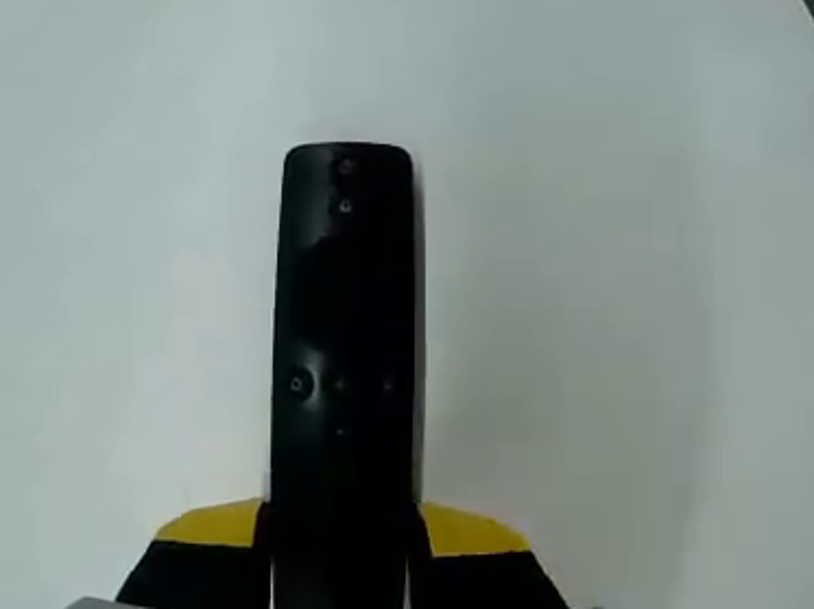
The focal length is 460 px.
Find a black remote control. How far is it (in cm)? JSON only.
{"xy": [343, 516], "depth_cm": 9.9}
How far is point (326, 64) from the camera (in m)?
0.152
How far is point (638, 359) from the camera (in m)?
0.127
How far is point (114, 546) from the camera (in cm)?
12.7
